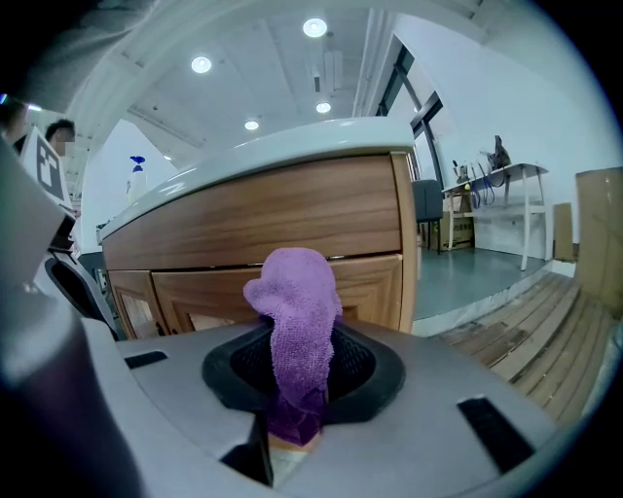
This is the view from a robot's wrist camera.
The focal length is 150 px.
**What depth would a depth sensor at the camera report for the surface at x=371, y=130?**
9.6 centimetres

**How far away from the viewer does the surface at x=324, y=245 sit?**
11.2 centimetres

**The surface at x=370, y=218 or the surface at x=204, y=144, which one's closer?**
the surface at x=370, y=218

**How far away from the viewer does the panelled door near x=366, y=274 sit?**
10.9 centimetres

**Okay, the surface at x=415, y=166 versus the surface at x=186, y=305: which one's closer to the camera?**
the surface at x=186, y=305

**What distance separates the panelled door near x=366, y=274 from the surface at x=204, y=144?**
834.5 centimetres

